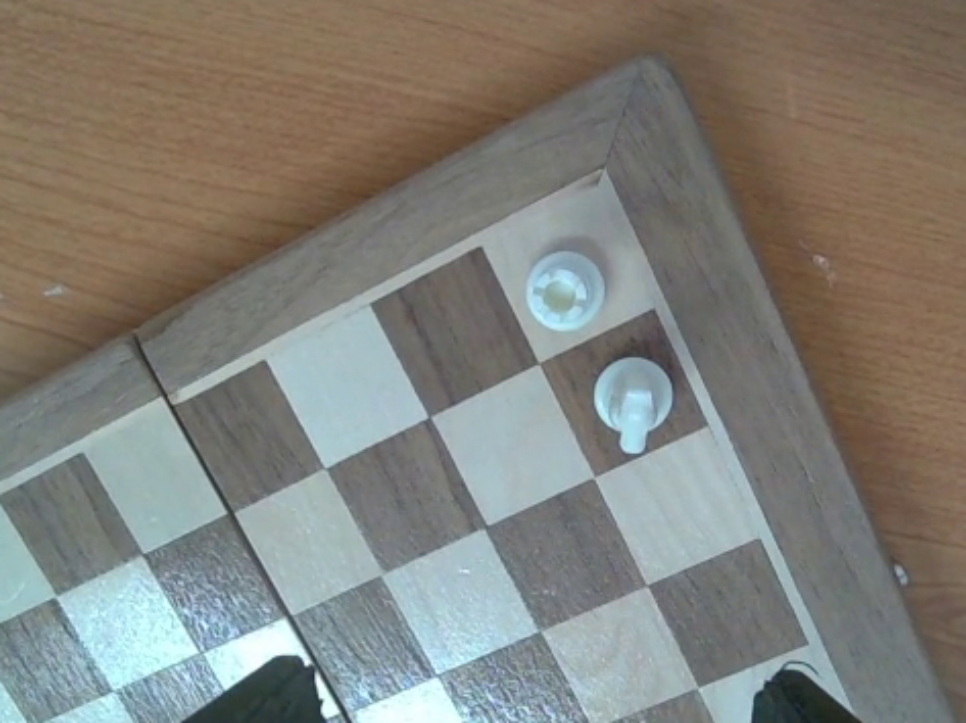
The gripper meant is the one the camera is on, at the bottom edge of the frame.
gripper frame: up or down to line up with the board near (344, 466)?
down

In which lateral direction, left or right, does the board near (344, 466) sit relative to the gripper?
left

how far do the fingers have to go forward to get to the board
about 103 mm

